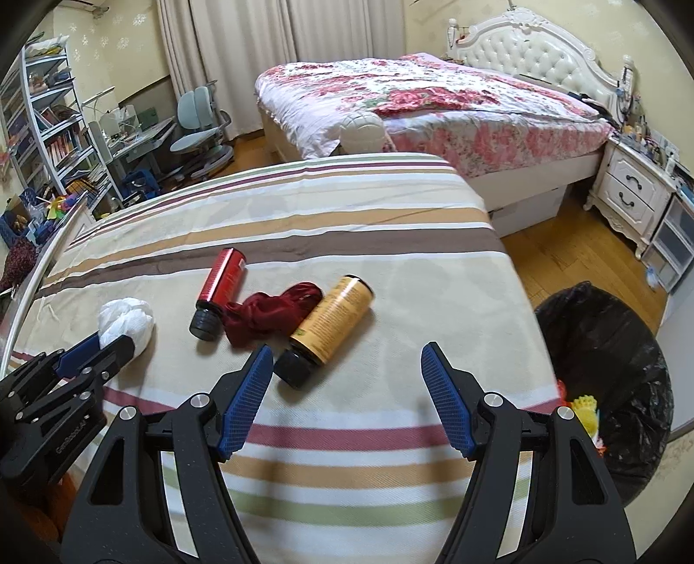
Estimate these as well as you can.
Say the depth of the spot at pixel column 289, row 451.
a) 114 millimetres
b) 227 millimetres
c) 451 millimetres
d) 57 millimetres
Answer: a
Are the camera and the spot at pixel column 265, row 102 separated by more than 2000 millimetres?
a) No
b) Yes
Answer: a
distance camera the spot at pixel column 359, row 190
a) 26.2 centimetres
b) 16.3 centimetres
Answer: a
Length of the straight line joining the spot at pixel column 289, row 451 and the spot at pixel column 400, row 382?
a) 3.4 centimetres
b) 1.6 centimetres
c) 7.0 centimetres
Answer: c
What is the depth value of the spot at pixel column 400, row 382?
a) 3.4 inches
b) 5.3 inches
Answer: b
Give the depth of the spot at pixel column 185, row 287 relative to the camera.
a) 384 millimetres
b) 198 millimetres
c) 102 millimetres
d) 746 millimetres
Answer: b
